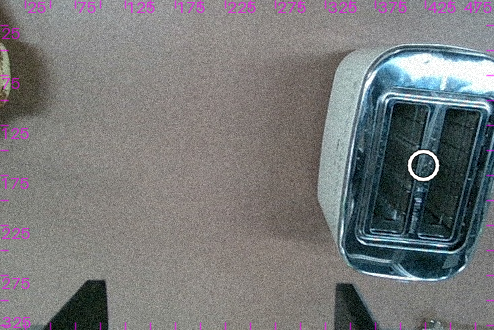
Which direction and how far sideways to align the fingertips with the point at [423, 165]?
Right 7.6 inches
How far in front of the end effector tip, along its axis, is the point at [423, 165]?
9.4 inches
